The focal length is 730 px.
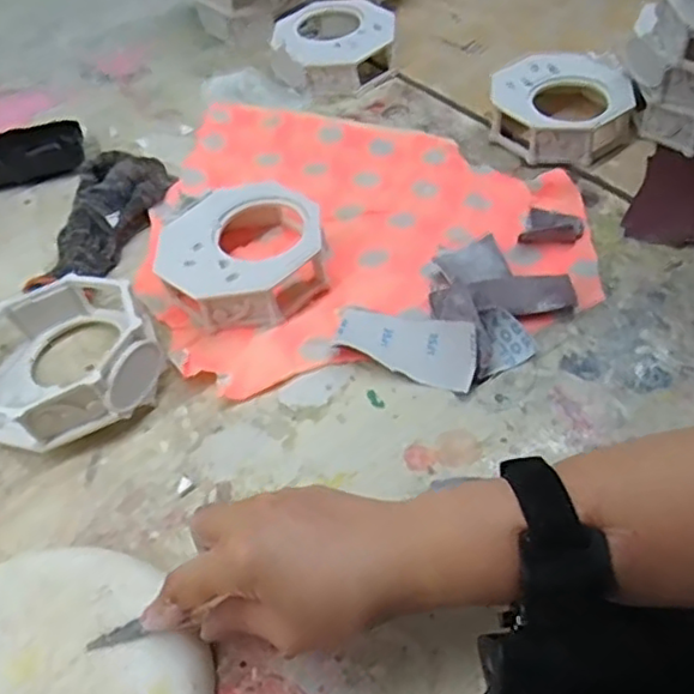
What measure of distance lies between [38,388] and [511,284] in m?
0.317

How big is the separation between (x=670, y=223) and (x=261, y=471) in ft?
1.125

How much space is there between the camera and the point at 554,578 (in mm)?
295

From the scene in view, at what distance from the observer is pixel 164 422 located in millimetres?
471

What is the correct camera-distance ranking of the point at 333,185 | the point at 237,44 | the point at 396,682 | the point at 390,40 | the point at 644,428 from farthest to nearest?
1. the point at 237,44
2. the point at 390,40
3. the point at 333,185
4. the point at 644,428
5. the point at 396,682

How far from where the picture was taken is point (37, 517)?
0.436 m

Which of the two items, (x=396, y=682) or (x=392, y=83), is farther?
(x=392, y=83)

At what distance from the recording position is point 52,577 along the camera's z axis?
38.5cm

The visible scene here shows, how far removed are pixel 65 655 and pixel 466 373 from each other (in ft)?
0.882

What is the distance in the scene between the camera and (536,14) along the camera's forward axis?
77.9 cm

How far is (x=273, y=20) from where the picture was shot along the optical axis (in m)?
0.750

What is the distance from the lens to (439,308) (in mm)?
488

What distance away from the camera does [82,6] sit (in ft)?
2.776

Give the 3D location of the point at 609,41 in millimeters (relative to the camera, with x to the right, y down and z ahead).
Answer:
(262, -302, 720)

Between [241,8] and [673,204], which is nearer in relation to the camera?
[673,204]

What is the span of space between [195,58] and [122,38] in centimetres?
8.9

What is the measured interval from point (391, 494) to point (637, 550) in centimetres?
15.8

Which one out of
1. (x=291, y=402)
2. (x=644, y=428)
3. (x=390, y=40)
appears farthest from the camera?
(x=390, y=40)

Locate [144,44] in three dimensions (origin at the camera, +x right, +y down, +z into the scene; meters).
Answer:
(-0.205, -0.309, 0.787)

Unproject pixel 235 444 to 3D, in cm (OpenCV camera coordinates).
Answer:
(-6.7, 6.0, 45.4)

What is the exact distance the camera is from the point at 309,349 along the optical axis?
1.621 ft

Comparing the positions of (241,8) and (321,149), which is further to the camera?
(241,8)

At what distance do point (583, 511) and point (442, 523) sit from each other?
0.059 meters
